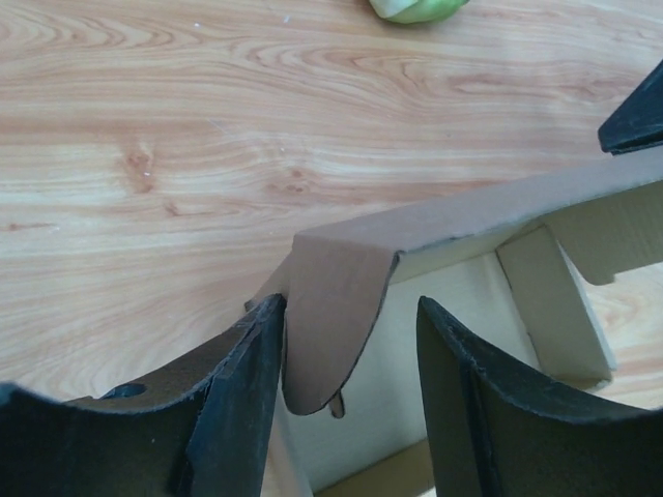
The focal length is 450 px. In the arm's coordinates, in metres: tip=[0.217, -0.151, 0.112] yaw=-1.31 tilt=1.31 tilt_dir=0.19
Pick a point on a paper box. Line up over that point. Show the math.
Paper box: pixel (612, 206)
Where the gripper would land: (349, 305)
Offset right in the picture ≈ 0.124 m
Offset up in the picture ≈ 0.059 m
Picture right, in the arm's axes = (cos(yaw), sin(yaw)) = (cos(-1.31), sin(-1.31)) = (0.258, -0.966)
Picture up, in the arm's axes = (-sin(yaw), cos(yaw)) = (0.966, 0.258)
Move = offset right × picture right + offset up × picture up = 0.124 × (0.258, -0.966) + 0.059 × (0.966, 0.258) = (0.089, -0.105) m
New position = tip + move = (0.217, -0.151) + (0.089, -0.105) = (0.306, -0.256) m
Length of the move = √(0.089² + (-0.105)²) = 0.138 m
Lined up before moving (within 0.02 m)? 0.138 ≥ 0.02, so no
